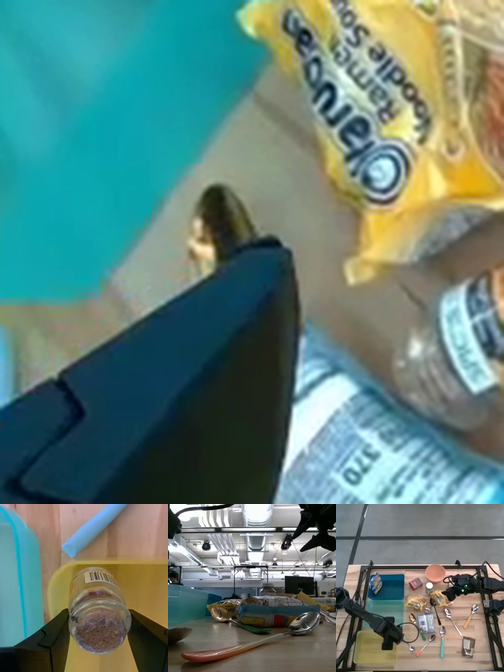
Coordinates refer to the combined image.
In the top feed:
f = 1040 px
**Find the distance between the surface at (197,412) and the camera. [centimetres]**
7.9 centimeters

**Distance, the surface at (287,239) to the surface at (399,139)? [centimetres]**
8.4 centimeters

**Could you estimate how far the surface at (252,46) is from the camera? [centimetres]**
41.8 centimeters

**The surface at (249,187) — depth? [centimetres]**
42.4 centimeters

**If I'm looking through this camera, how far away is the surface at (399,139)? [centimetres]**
33.5 centimeters

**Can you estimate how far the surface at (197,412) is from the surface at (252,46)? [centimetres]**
35.2 centimeters

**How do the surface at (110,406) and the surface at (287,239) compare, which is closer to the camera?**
the surface at (110,406)

